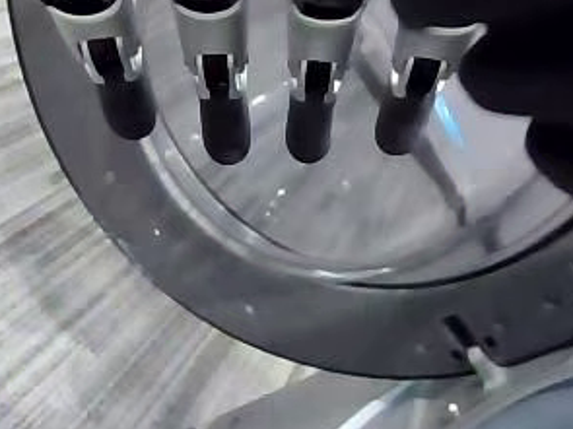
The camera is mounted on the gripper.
**Quick one: the spot at (212, 74) nearer the lens than the spot at (123, 222)? Answer in JSON.**
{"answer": true}

**Give me the depth of the spot at (311, 296). Give it in inches. Roughly is fine. Answer in JSON.**
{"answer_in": 15}

**Depth estimate for the spot at (129, 121), please. Give it in inches. Roughly is fine. Answer in JSON.**
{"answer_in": 7}

**I'm trying to figure out if the spot at (509, 251) or the spot at (294, 311) is closer to the camera. Which? Answer in JSON.**
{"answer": "spot at (509, 251)"}

**What's the range from the camera to the spot at (296, 129) (inches)? Roughly is fine. Answer in JSON.**
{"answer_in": 7}

**Length of the straight line joining the spot at (294, 311) and the spot at (123, 222) (inches)? Roughly is fine. Answer in JSON.**
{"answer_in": 5}

**Report the point-to-point distance between the spot at (509, 251) and the spot at (311, 296). Give it in inches. Roughly is fine. Answer in JSON.**
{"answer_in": 5}

